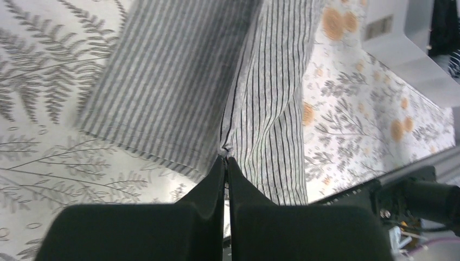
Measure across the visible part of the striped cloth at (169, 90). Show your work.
Real size ≈ 21.3 cm
Opposite edges: (98, 85), (300, 102)
Apparent size = √((300 − 98)² + (102 − 85)²) = 203 px
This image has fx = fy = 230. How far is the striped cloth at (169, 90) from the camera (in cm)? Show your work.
Depth = focal length × real size ÷ apparent size = 230 × 21.3 ÷ 203 = 24.1 cm
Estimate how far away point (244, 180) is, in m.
0.106
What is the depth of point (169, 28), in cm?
21.7
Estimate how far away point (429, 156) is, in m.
0.458
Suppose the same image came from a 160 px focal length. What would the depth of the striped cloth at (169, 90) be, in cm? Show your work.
Depth = focal length × real size ÷ apparent size = 160 × 21.3 ÷ 203 = 16.8 cm
